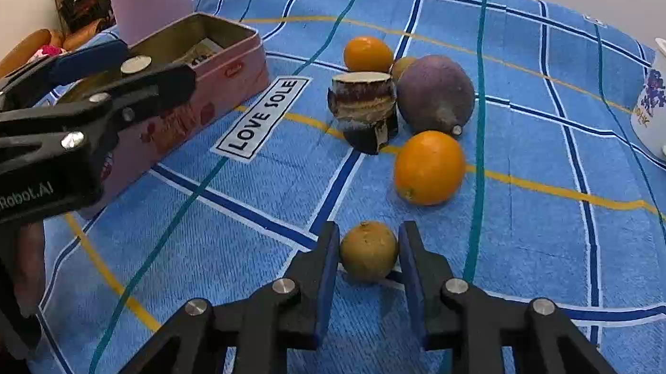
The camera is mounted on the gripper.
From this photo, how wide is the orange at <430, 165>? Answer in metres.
0.036 metres

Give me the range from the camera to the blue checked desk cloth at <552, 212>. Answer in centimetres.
14.5 centimetres

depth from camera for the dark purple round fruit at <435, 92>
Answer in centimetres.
16.0 centimetres

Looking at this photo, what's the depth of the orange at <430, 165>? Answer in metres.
0.138 metres

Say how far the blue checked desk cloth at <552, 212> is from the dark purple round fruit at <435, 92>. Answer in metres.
0.100 metres

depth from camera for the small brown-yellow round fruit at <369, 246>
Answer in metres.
0.114 metres

